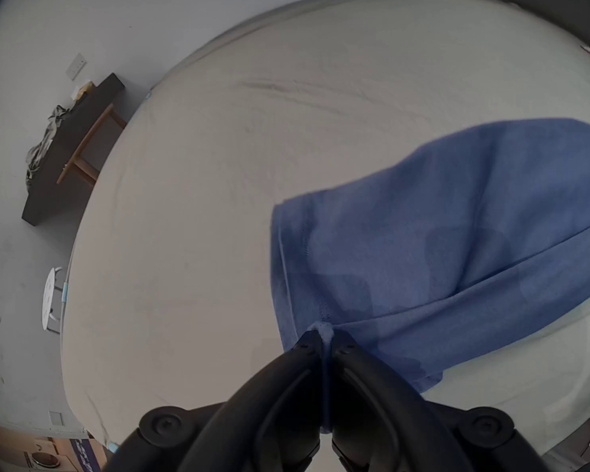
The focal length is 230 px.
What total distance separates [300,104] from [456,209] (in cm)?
21.7

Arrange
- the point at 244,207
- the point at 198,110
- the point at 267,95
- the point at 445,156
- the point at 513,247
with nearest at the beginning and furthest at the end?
the point at 513,247 → the point at 445,156 → the point at 244,207 → the point at 267,95 → the point at 198,110

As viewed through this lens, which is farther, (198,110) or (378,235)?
(198,110)

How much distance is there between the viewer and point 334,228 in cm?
15.5

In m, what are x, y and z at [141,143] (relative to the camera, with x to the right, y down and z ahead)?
(-0.371, -0.215, 0.438)

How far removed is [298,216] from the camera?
0.567 feet

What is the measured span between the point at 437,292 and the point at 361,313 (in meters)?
0.048

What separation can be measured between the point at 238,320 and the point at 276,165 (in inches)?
5.71

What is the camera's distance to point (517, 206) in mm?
105

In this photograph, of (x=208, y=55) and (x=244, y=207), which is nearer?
(x=244, y=207)

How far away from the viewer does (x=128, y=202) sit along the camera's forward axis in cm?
32.6

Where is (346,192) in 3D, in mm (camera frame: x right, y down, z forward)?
(38, -32, 165)

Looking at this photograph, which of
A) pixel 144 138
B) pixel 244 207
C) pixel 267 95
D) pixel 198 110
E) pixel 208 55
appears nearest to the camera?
pixel 244 207

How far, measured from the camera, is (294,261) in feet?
0.520

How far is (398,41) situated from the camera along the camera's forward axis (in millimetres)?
267

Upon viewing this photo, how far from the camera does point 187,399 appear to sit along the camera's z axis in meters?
0.151

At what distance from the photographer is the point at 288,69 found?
1.036ft

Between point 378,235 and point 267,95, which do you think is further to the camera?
point 267,95

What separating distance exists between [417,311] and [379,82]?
258 millimetres

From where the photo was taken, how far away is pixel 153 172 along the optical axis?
1.078 ft

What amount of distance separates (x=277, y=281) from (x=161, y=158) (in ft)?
1.069

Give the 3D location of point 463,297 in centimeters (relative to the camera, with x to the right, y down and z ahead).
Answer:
(9.6, 3.6, 10.4)

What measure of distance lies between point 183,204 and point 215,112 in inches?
7.34
